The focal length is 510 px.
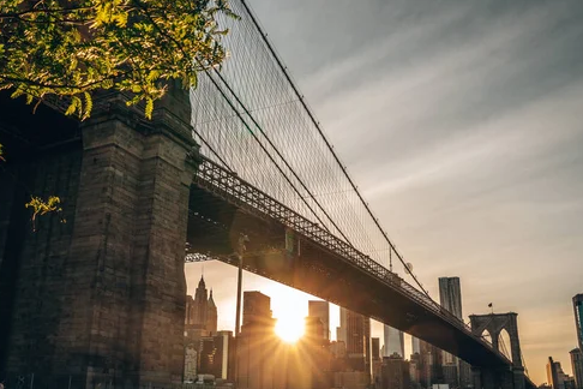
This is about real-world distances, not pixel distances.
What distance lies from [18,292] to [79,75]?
78.7ft

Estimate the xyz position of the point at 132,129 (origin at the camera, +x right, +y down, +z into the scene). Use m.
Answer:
(-8.63, -3.54, 27.43)

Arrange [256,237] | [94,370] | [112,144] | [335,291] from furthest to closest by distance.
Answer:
[335,291] > [256,237] > [112,144] > [94,370]

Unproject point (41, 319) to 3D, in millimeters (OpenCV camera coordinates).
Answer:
(-12538, 6284, 24823)

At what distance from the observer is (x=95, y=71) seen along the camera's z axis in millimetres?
6581

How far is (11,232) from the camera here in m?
28.6

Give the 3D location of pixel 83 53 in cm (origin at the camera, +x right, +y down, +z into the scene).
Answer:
(-267, -181, 648)

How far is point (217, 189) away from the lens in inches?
1375

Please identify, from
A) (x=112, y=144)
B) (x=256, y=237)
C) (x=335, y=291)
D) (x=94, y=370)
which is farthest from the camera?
(x=335, y=291)

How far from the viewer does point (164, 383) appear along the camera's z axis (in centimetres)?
2468

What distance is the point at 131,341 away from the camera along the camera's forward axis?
24079 millimetres

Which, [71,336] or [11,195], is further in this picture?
[11,195]

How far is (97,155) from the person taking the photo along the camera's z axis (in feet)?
86.9

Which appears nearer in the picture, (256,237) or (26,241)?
(26,241)

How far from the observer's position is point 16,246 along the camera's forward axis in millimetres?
28237

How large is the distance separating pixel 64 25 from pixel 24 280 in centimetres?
2357

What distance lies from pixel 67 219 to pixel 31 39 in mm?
21229

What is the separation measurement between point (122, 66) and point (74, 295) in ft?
36.1

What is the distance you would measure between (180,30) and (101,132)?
22.7 m

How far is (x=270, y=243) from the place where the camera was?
4470 cm

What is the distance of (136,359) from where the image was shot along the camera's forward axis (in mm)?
23653

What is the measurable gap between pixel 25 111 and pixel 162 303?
498 inches
